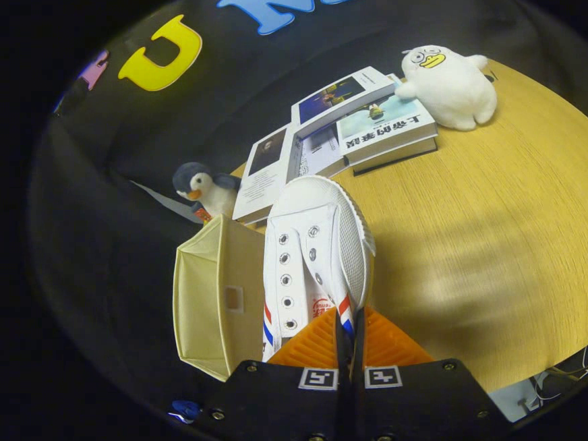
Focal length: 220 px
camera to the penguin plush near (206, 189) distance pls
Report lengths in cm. Around 52.4 cm.
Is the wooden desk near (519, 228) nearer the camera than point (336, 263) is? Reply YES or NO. NO
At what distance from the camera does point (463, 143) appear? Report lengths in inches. It's 10.5 in away.
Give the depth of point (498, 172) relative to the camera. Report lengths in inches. Maybe 8.4 in.
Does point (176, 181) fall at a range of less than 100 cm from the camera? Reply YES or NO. YES
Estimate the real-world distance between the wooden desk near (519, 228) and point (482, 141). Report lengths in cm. About 18.3 cm, straight-line.
